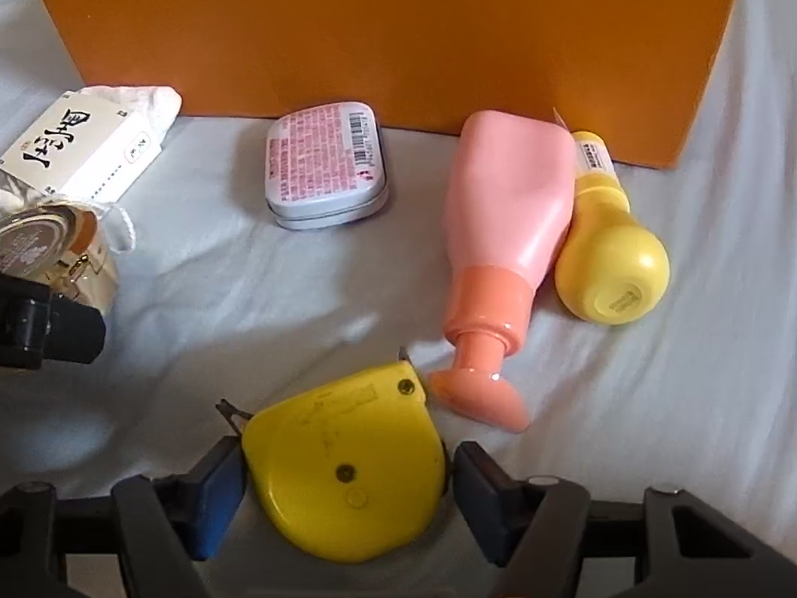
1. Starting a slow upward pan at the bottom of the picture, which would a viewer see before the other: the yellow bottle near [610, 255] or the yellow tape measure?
the yellow tape measure
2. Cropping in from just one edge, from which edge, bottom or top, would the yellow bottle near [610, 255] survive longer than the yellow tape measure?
bottom
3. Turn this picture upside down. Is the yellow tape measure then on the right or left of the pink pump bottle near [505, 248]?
right
